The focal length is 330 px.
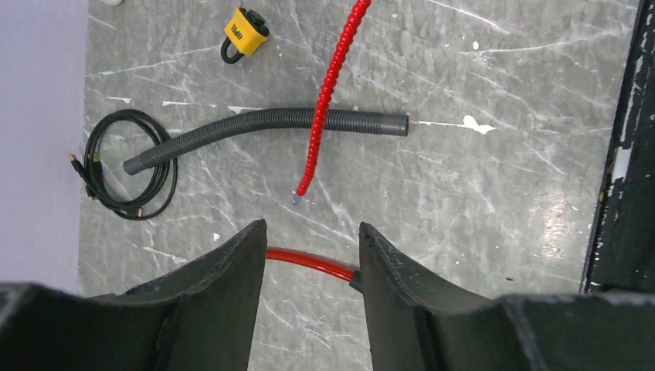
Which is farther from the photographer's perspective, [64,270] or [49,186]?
[64,270]

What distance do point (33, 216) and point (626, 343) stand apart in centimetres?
65.7

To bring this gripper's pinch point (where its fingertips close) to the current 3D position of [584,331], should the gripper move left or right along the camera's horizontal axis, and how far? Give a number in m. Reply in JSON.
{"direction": "right", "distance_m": 0.031}

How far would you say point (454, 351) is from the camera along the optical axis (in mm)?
48

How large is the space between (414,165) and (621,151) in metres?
0.194

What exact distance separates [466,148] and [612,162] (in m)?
0.134

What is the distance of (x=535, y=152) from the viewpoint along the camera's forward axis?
33.9cm

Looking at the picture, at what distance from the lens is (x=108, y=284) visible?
21.30 inches

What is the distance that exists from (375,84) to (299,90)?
0.096 metres

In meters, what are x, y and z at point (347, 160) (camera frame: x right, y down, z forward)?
(0.025, -0.033, 0.402)

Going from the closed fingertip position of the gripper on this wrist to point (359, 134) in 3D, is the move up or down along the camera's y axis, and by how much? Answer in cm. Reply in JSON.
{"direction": "up", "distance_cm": 8.1}

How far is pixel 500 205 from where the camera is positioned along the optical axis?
13.88 inches

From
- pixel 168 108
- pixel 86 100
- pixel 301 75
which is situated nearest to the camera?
pixel 301 75

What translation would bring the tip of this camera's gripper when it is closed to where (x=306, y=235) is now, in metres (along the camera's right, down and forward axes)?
(-0.020, 0.043, 0.276)

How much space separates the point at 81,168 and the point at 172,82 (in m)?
0.203

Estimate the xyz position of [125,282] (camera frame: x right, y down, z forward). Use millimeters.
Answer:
(-322, 152, 529)

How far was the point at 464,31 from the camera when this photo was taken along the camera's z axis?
352 mm

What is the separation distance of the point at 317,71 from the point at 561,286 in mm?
357

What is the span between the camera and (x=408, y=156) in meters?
0.379

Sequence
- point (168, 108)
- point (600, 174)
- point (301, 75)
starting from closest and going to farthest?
1. point (600, 174)
2. point (301, 75)
3. point (168, 108)

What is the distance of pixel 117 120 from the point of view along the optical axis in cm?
50.5

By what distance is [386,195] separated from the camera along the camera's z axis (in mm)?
390

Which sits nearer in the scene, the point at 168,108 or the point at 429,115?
the point at 429,115

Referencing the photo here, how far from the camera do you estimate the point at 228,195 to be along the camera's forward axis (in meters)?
0.458

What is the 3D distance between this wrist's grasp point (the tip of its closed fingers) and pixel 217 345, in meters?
0.073

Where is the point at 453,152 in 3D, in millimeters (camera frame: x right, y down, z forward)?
(139, -38, 364)
